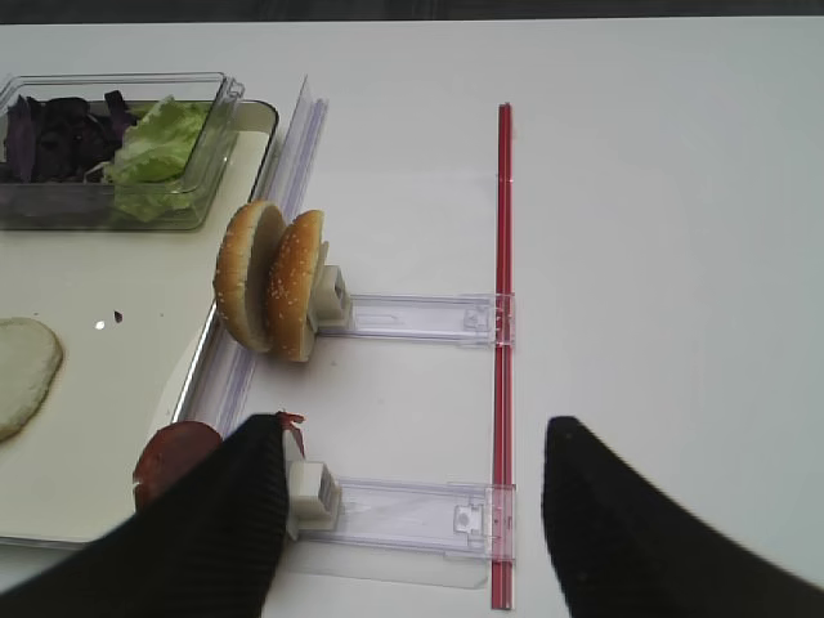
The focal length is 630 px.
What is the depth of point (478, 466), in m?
0.35
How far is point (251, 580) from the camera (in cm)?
6.8
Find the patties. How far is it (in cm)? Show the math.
Location: (174, 458)
Edge pixels: (134, 483), (205, 424)
Size in the image = √((205 − 134)² + (483 − 424)²) = 92 px
Actual size ≈ 4.7 cm
Distance from the camera = focal length × actual size ÷ size in the image = 630 × 4.7 ÷ 92 = 32.2 cm
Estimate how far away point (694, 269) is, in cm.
42.7
